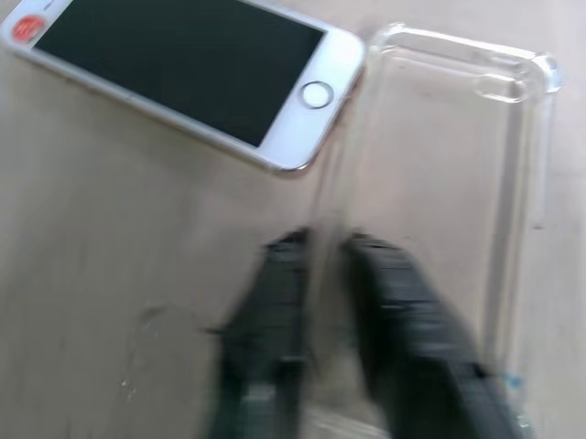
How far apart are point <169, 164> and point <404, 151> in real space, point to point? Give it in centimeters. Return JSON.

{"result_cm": 7.4}

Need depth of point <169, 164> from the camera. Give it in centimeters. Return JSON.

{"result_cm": 11.4}

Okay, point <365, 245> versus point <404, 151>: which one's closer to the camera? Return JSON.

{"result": "point <365, 245>"}

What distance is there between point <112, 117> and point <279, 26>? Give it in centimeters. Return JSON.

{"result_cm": 6.4}

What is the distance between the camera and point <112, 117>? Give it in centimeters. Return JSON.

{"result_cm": 12.0}

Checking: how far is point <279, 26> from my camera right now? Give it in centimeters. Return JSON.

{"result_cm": 12.2}

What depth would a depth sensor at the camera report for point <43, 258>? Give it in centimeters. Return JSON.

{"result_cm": 10.8}

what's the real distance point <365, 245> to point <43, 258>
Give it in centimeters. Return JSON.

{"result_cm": 9.5}

